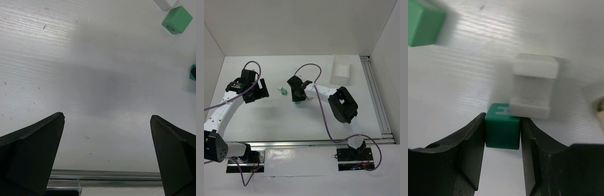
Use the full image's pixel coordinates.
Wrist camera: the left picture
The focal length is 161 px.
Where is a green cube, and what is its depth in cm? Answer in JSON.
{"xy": [177, 19], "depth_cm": 24.9}
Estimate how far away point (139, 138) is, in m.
0.350
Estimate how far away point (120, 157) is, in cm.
35.8
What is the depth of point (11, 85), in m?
0.260
